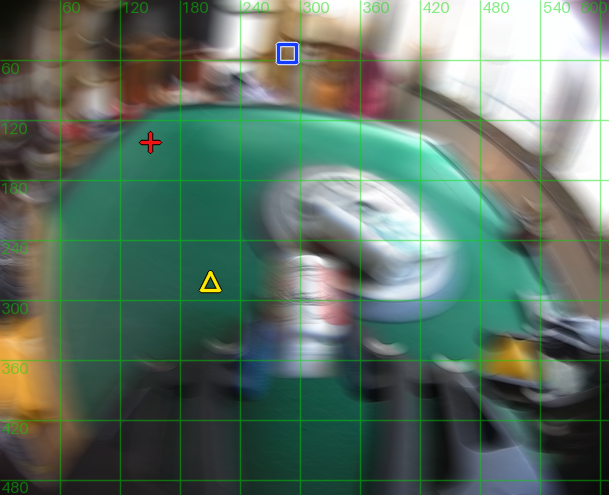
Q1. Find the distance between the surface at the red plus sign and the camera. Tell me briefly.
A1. 30.6 cm, roughly.

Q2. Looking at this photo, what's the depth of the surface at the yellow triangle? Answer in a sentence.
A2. That's 16.6 cm.

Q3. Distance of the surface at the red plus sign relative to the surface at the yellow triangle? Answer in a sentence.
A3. I get 30.9 cm.

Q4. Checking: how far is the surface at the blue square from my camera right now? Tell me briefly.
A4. Maybe 146.7 cm.

